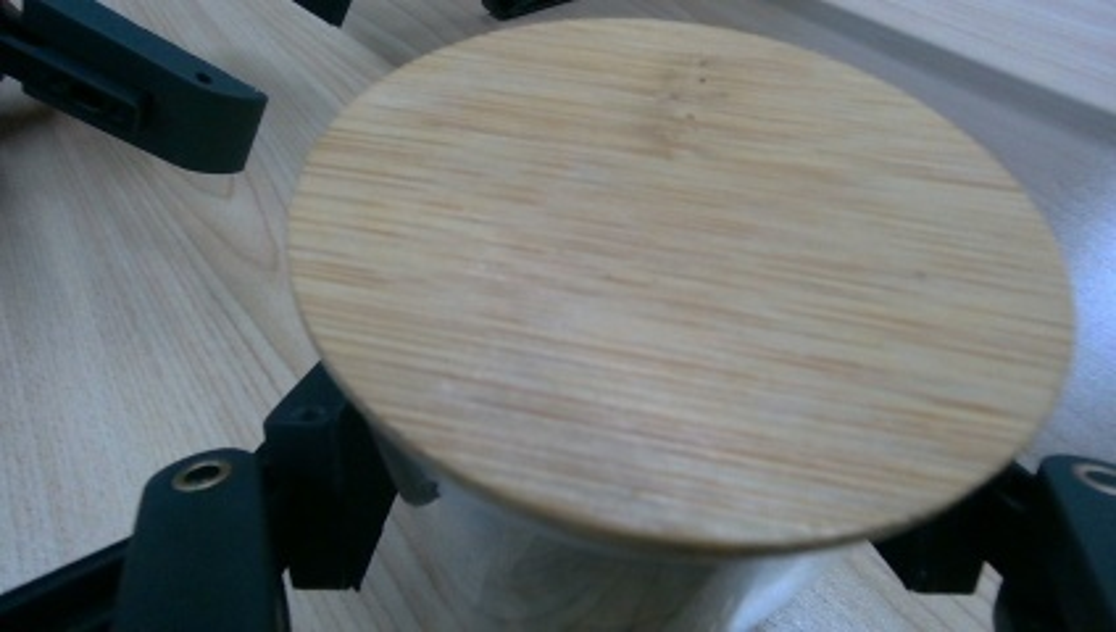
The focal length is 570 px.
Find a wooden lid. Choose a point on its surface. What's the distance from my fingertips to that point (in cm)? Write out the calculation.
Where the fingertips would meet: at (601, 348), depth ≈ 11.2 cm
Wooden lid: at (680, 277), depth ≈ 3.9 cm
Forward = object depth − fingertip depth = 3.9 − 11.2 = -7.3 cm
Right of the fingertips ≈ 0.0 cm
Down from the fingertips ≈ -0.9 cm
Distance = √(forward² + right² + down²) = √((-7.3)² + 0.0² + (-0.9)²) = 7.4 cm
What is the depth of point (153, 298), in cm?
15.2
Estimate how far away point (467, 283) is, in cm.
3.8
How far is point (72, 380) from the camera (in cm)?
13.4
